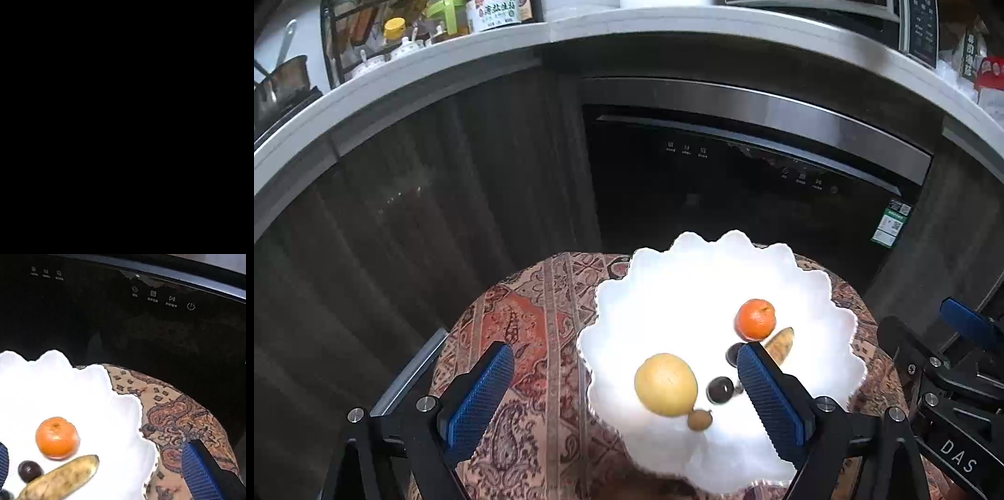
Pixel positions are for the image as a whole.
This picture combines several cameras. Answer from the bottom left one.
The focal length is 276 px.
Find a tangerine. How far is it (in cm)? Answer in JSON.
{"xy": [57, 438], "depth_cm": 28.3}
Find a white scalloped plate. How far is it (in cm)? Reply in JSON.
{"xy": [24, 383], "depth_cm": 33.9}
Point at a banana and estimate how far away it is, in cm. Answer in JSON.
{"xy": [59, 482], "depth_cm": 25.2}
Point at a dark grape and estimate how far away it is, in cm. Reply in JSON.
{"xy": [29, 470], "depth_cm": 26.4}
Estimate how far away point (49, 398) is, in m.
0.334
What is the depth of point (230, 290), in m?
0.309
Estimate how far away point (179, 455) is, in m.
0.301
